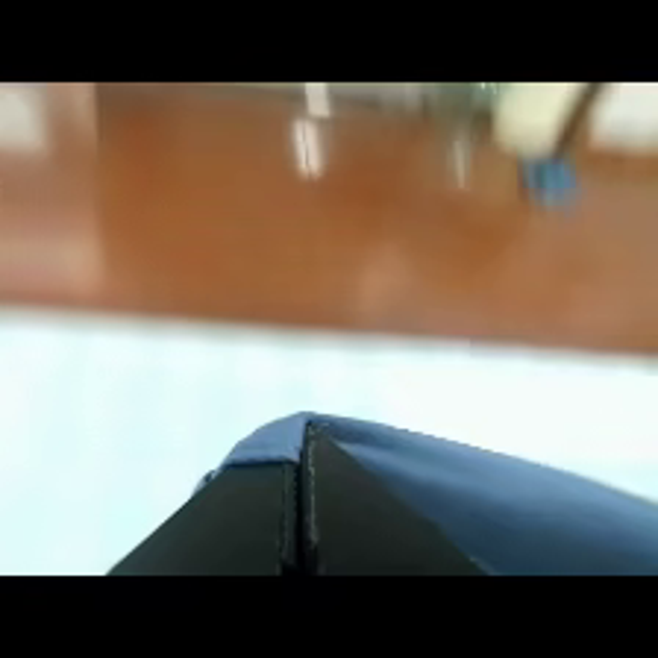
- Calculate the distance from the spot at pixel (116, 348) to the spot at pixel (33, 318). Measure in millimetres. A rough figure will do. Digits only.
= 94
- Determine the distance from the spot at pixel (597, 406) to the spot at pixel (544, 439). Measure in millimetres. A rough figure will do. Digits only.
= 95
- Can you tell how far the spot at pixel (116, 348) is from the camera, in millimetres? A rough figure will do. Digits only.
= 746
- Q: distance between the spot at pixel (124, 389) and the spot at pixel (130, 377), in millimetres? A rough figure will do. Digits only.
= 16
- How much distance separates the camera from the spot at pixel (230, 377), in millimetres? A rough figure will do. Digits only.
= 749
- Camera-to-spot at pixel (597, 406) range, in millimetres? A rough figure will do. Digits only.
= 814
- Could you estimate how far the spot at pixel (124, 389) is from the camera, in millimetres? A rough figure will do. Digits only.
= 713
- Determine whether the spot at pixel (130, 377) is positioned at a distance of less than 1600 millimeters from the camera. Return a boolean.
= true
